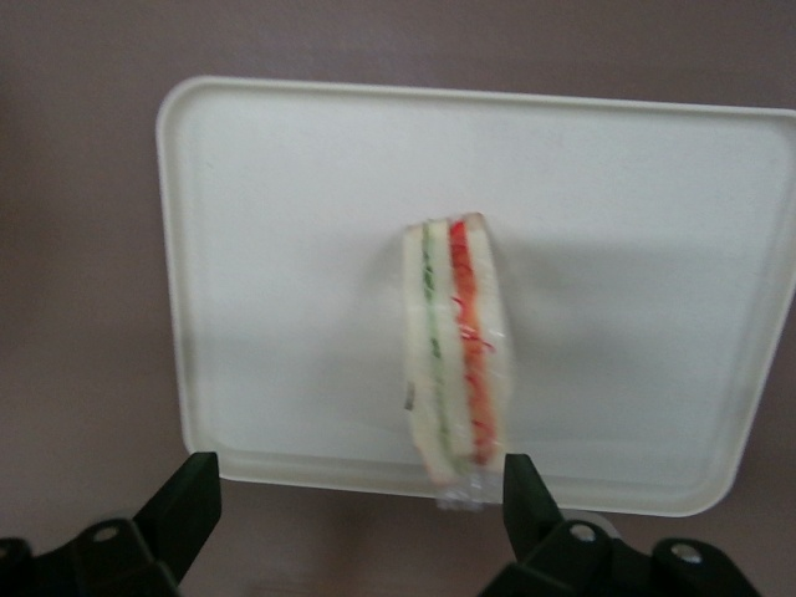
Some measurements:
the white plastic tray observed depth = 289 millimeters
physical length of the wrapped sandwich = 148 millimeters
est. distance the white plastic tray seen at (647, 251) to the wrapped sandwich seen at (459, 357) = 141 millimeters
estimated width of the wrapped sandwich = 53 millimeters
